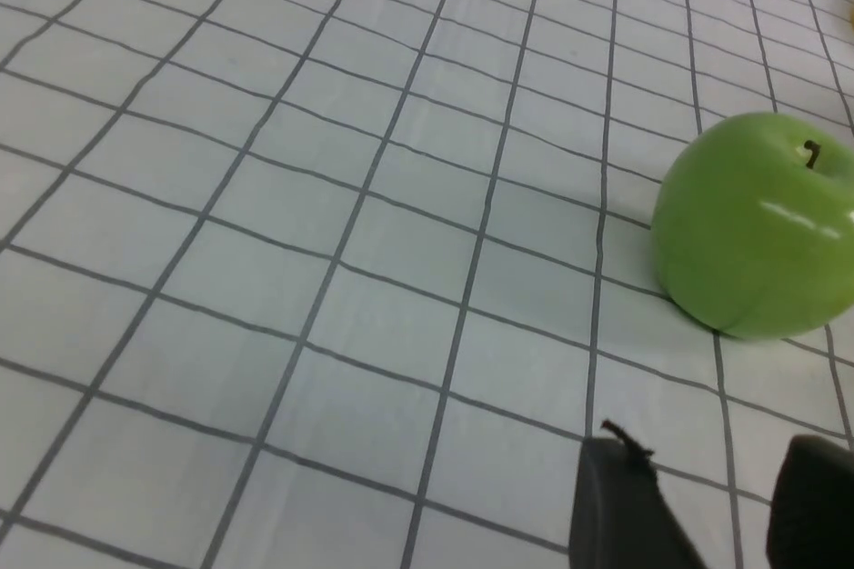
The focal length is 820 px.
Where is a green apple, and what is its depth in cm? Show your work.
Position in the image: (774, 206)
Opposite edges: (713, 327), (824, 133)
Size in the image = √((824 - 713)² + (327 - 133)²) = 224 px
Actual size ≈ 7.8 cm
Distance from the camera = focal length · actual size / size in the image = 820 · 7.8 / 224 = 28.6 cm
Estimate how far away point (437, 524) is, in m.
0.230
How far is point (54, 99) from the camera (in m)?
0.306
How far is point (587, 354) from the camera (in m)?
0.289
